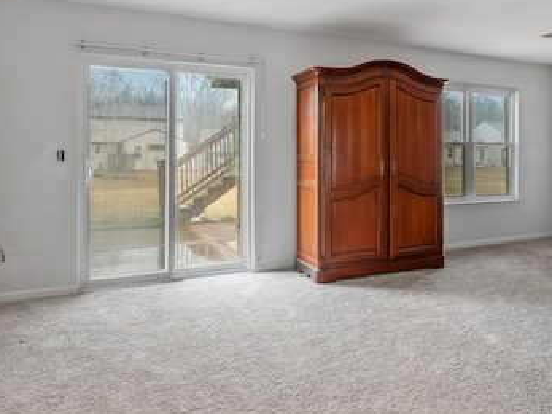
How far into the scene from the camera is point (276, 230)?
4.96m

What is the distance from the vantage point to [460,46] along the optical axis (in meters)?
5.28

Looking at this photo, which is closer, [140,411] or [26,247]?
[140,411]

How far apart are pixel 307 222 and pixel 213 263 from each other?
3.31ft

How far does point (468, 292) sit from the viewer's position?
394 centimetres

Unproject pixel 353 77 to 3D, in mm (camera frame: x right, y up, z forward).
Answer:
(736, 1209, 4395)

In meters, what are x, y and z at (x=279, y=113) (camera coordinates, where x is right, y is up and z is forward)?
(0.05, 0.94, 4.85)

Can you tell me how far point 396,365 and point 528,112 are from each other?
192 inches

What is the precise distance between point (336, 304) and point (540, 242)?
12.0 ft

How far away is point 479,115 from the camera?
5.92 metres

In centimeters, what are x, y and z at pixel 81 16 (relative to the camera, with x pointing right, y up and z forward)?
(-160, 161, 425)

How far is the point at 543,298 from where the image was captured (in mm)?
3667

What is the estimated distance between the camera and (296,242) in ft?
16.5

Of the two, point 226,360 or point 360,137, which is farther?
point 360,137

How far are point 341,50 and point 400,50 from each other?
77 cm

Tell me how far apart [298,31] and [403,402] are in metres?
3.73

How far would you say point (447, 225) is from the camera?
5.69 meters

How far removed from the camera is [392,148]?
457cm

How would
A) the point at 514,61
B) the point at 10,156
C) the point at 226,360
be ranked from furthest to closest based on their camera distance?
the point at 514,61 > the point at 10,156 > the point at 226,360

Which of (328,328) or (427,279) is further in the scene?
(427,279)

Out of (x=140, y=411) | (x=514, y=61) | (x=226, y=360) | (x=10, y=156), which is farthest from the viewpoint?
(x=514, y=61)

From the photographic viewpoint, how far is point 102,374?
2804mm

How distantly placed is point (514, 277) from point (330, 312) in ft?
6.35
